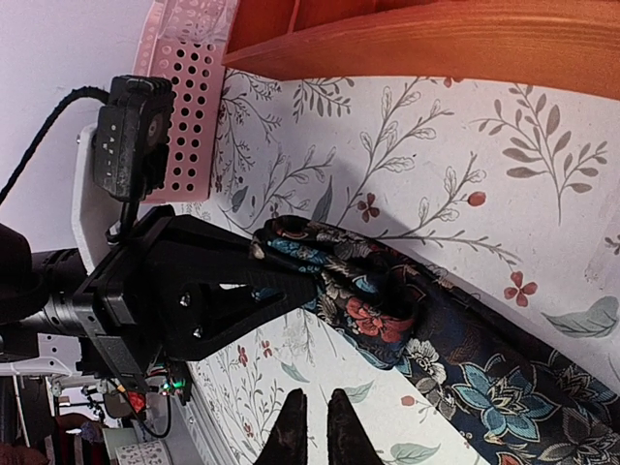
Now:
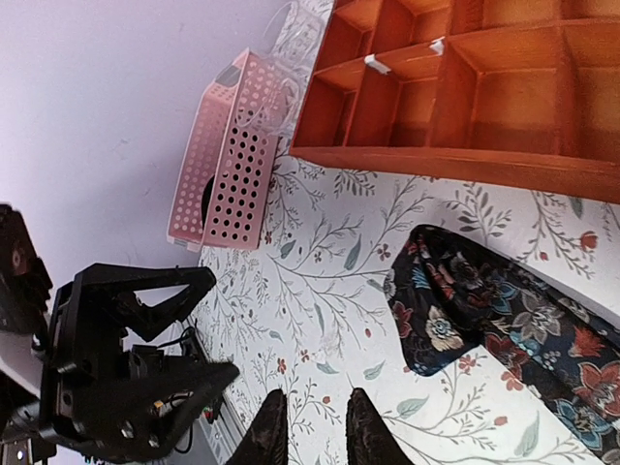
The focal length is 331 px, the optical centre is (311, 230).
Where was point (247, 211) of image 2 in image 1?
[189, 152]
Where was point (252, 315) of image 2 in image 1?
hidden
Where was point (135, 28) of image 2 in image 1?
out of view
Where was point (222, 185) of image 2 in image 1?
hidden
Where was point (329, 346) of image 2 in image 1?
[295, 343]
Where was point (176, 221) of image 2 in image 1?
hidden
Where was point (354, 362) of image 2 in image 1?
[328, 373]
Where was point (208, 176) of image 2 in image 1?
hidden
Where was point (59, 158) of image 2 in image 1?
out of view
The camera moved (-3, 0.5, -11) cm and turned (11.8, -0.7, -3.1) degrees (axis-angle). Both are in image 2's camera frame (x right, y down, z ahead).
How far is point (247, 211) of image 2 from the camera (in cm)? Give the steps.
Match in image 1: (189, 152)
Lens distortion: too large to triangulate
Depth ≈ 42.9 cm
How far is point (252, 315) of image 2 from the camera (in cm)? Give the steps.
Match in image 1: hidden, so can't triangulate
Depth ≈ 42.6 cm
